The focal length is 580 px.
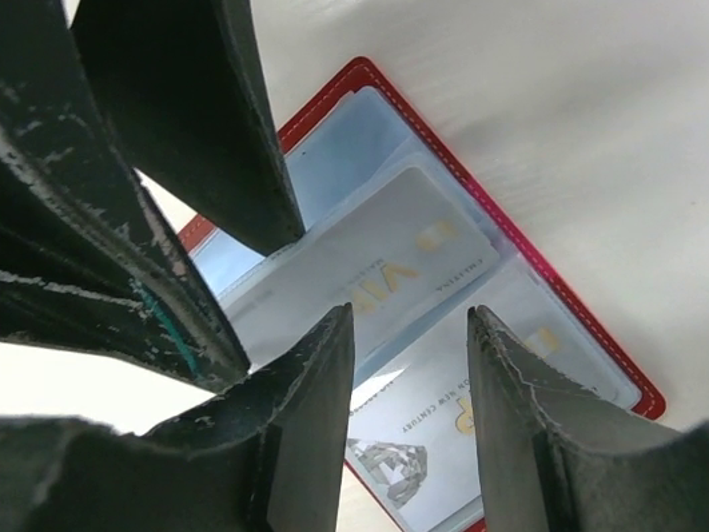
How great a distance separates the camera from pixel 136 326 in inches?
5.05

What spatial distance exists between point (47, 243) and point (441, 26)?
5.54 inches

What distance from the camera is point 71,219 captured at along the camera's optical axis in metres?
0.093

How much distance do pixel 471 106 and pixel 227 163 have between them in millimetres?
86

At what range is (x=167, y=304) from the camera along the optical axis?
11.9 cm

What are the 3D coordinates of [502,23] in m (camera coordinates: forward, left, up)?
(0.186, -0.050, 0.081)

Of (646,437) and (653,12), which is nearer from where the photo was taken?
(646,437)

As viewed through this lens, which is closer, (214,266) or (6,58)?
(6,58)

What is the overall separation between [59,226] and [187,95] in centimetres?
5.0

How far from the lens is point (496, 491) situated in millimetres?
95

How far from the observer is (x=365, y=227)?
7.87 inches

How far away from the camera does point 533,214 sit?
0.190 meters

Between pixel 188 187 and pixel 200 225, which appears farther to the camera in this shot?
pixel 200 225

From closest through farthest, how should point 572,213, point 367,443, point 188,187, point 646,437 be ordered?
1. point 646,437
2. point 188,187
3. point 572,213
4. point 367,443

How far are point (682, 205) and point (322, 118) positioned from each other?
0.410 feet

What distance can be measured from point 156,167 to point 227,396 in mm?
91

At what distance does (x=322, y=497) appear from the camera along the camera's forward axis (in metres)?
0.100

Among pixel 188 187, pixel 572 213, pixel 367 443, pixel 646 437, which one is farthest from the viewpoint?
pixel 367 443

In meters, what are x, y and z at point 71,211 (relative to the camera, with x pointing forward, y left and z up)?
(0.091, 0.042, 0.008)

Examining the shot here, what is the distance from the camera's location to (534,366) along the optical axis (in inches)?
3.90

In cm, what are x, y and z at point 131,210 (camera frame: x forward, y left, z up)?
(10.2, 3.7, 0.9)

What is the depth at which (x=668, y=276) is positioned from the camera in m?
0.180

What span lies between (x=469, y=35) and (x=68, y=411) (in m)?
0.219
